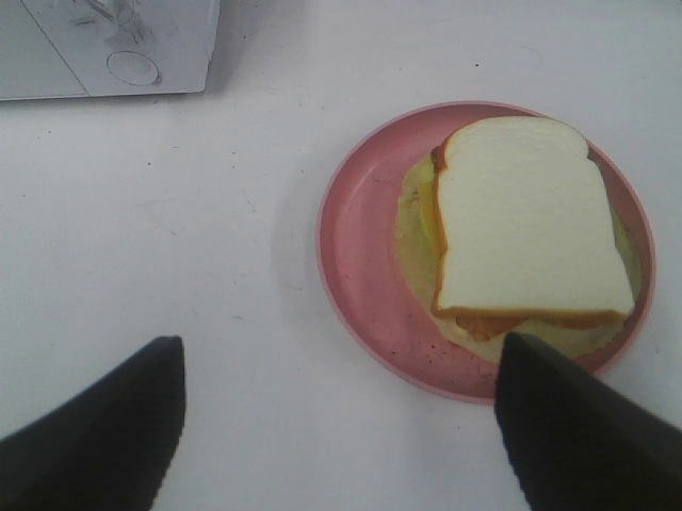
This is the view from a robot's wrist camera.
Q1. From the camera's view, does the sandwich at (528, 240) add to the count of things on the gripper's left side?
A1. No

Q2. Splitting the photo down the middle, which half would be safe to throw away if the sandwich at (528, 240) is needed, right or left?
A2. Left

